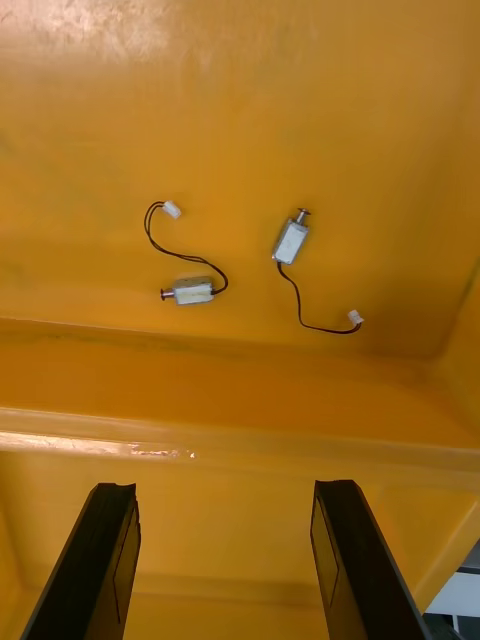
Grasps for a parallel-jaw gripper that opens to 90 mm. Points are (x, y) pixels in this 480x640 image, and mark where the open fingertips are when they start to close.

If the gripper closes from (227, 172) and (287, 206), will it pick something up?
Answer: No

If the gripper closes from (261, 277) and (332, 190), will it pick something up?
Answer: Yes

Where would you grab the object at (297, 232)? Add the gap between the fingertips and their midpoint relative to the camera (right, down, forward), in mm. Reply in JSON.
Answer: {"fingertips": [[262, 220], [321, 245]], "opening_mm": 33, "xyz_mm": [32, -39, 201]}

